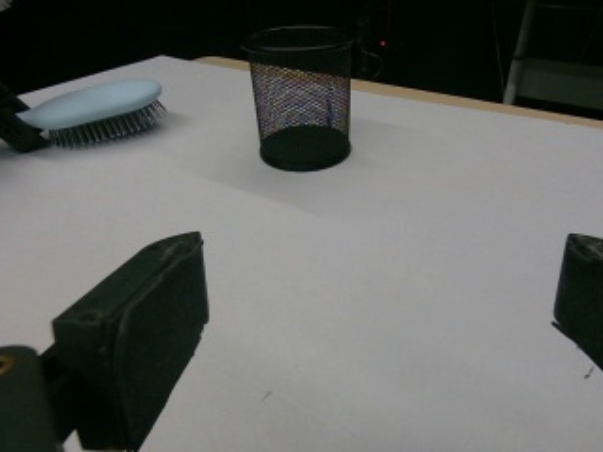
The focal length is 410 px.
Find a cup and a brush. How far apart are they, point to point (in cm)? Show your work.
Cup: at (298, 55), depth ~ 28.8 cm
Brush: at (108, 112), depth ~ 38.5 cm
Difference in the image plane ~ 19.1 cm
Depth difference = 38.5 - 28.8 = 9.7 cm
Total distance = sqrt(difference in the image plane**2 + depth difference**2) = sqrt(19.1**2 + 9.7**2) = 21.4 cm
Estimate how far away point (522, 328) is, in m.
0.209
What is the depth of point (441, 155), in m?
0.364
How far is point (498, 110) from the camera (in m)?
0.500
